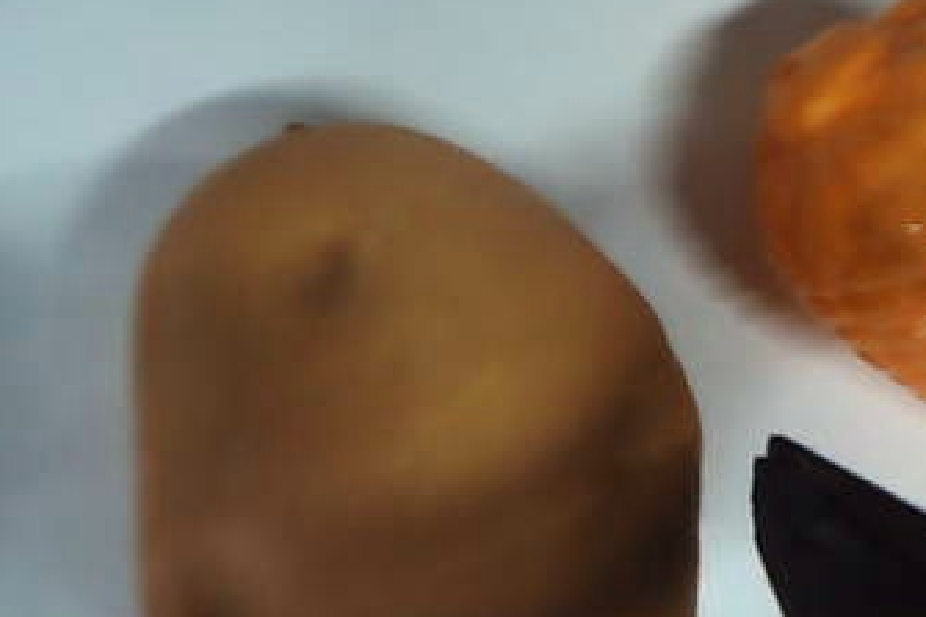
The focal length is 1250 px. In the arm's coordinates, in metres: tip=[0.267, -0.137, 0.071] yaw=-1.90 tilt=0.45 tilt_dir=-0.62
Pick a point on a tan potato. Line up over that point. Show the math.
Tan potato: at (418, 421)
Going straight down, the gripper lands at: (368, 485)
Error right in the picture ≈ 0.004 m
Error up in the picture ≈ 0.008 m
Picture right, in the arm's axes = (cos(yaw), sin(yaw)) = (cos(-1.90), sin(-1.90)) = (-0.323, -0.946)
Picture up, in the arm's axes = (-sin(yaw), cos(yaw)) = (0.946, -0.323)
Move = error right * picture right + error up * picture up = 0.004 * (-0.323, -0.946) + 0.008 * (0.946, -0.323) = (0.006, -0.006) m
Goal = tip + move = (0.267, -0.137) + (0.006, -0.006) = (0.273, -0.143) m
Length of the move = sqrt(0.006^2 + (-0.006)^2) = 0.008 m
Lined up already (within 0.02 m)? 0.008 < 0.02, so yes
